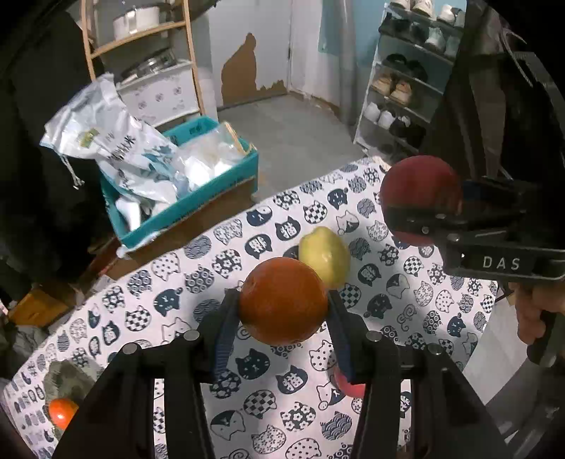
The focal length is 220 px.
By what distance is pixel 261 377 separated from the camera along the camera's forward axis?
0.221m

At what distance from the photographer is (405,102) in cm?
73.2

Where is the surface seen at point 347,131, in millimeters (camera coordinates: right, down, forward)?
(428, -689, 1226)

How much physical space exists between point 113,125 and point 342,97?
4.289 feet

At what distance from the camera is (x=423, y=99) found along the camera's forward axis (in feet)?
2.243

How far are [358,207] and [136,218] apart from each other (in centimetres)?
44.8

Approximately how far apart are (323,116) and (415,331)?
145.0 centimetres

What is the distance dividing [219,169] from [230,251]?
23.4 centimetres

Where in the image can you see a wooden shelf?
[142, 34]

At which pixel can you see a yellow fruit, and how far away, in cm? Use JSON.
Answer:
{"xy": [326, 255], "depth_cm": 25.2}

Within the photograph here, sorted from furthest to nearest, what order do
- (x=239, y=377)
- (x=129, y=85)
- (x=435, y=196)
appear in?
1. (x=129, y=85)
2. (x=239, y=377)
3. (x=435, y=196)

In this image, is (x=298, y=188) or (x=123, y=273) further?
(x=123, y=273)

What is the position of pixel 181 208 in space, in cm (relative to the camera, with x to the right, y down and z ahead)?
(-19.3, -5.8, 38.5)

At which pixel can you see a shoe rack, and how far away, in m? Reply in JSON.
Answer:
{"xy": [405, 88], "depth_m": 0.687}

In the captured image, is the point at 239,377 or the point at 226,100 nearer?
the point at 239,377

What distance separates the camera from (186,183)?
418 millimetres

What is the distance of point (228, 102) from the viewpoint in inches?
52.21

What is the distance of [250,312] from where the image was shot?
0.097 meters

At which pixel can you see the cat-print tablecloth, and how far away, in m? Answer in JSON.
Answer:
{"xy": [148, 293], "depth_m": 0.250}

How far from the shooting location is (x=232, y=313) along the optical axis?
96mm

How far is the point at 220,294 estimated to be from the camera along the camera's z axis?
0.893 feet
